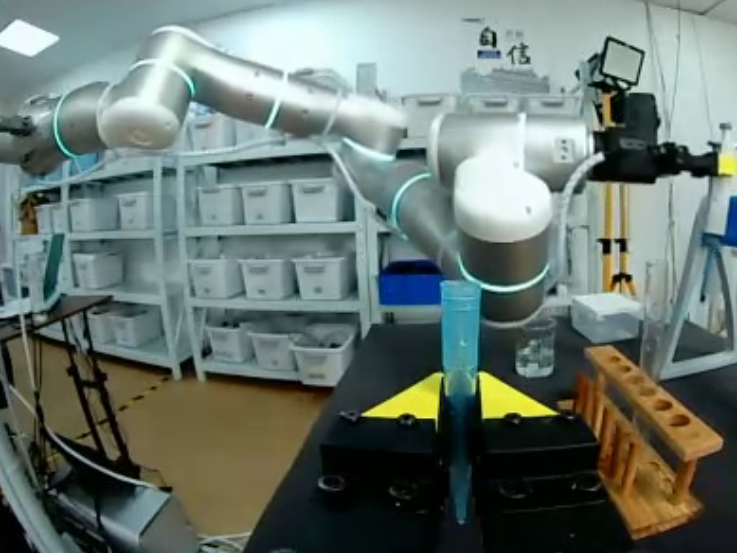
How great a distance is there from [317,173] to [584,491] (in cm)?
256.4

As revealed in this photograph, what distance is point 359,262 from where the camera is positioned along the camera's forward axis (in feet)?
6.84

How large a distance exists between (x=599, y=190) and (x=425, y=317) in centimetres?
124.0

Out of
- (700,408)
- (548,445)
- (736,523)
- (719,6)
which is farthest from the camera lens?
(719,6)

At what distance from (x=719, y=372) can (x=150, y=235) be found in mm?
2708

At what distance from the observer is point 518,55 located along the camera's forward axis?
2.21 m

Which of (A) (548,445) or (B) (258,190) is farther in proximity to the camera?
(B) (258,190)

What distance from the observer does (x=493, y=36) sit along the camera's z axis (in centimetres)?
222.3

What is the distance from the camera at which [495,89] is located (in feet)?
7.43

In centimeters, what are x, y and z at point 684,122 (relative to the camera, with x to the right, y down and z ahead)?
(221.4, -108.4, 202.8)

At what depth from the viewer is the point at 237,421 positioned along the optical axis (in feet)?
6.29

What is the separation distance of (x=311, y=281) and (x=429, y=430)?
211.2 centimetres

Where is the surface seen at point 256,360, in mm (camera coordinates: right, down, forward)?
(-707, 522, 2383)

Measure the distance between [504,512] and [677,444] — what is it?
0.24m

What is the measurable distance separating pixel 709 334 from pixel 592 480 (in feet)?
2.48

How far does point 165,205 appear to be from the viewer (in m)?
2.42

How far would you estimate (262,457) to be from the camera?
5.262ft

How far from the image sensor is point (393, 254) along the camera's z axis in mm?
2570

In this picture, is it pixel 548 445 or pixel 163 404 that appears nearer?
pixel 548 445

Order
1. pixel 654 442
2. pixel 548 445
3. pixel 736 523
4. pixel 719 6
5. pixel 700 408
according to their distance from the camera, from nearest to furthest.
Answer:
pixel 548 445
pixel 736 523
pixel 654 442
pixel 700 408
pixel 719 6

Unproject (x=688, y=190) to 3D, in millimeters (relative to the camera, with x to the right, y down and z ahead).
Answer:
(2228, -572, 2104)

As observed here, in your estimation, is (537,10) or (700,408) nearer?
(700,408)

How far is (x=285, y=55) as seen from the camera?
2525 mm
